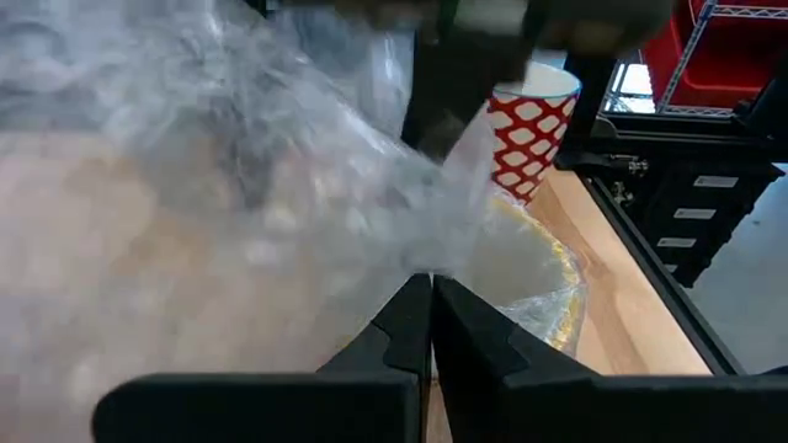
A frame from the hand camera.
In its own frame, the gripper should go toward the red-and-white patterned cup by 7 centimeters to the right and 4 centimeters up.
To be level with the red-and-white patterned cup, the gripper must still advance 16 centimeters.
